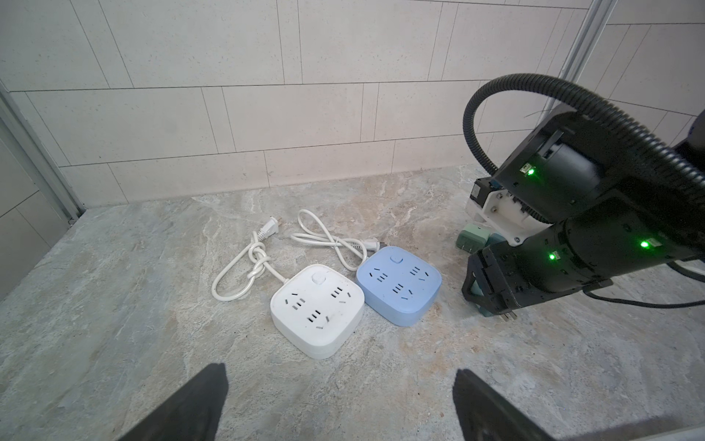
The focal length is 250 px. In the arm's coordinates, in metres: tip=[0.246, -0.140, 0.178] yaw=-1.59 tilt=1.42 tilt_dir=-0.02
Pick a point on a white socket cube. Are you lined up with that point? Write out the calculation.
White socket cube: at (317, 309)
Spot straight below the gripper: below the image
Error right in the image ≈ -0.022 m
Error up in the image ≈ 0.144 m
Image right, in the arm's axes = (cos(yaw), sin(yaw)) = (cos(-1.59), sin(-1.59)) = (-0.019, -1.000)
Image up, in the arm's axes = (-sin(yaw), cos(yaw)) = (1.000, -0.019)
Move = error right × image right + error up × image up = -0.022 × (-0.019, -1.000) + 0.144 × (1.000, -0.019) = (0.144, 0.019) m
New position = tip + move = (0.246, -0.140) + (0.144, 0.019) = (0.390, -0.121) m
Length of the move = √(0.144² + 0.019²) = 0.145 m
Lined up (within 0.02 m)? 0.145 ≥ 0.02, so no
